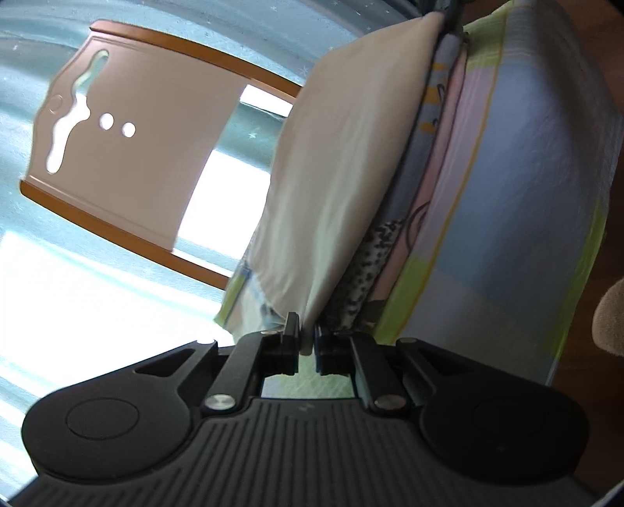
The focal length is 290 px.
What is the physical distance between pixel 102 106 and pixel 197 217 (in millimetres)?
370

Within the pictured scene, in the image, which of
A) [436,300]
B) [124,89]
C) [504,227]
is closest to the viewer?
[504,227]

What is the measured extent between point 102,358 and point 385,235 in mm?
614

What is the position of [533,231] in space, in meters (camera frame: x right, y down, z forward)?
(0.111, -0.012, 0.112)

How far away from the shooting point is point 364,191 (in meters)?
0.17

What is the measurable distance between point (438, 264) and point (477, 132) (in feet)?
0.29

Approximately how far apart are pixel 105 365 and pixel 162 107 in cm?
54.4

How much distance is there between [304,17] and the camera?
88.3 centimetres

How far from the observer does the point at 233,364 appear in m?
0.08

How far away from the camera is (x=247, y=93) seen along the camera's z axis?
0.60 m

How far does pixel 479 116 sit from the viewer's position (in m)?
0.15

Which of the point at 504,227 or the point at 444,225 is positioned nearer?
the point at 504,227

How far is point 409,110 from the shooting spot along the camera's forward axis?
16.2cm

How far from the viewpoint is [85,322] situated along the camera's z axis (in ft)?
1.59

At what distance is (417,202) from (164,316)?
592mm

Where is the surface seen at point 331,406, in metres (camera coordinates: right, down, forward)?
(0.006, 0.034, 0.061)

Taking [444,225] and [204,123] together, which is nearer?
[444,225]

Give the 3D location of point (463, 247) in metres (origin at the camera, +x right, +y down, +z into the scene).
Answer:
(0.083, -0.005, 0.140)

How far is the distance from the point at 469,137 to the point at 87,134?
66.2 centimetres

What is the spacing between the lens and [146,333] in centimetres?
55.5

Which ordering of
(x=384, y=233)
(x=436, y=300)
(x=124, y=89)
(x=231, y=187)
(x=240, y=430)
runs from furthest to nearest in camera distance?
(x=231, y=187) > (x=124, y=89) > (x=384, y=233) > (x=436, y=300) > (x=240, y=430)

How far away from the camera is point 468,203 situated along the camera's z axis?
0.471 feet

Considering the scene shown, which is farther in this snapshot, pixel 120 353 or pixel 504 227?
pixel 120 353
